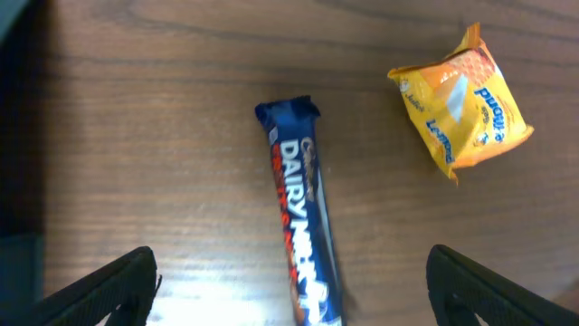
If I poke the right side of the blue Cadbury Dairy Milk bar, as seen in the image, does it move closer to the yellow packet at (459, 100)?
no
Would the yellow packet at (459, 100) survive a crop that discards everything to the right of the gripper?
no
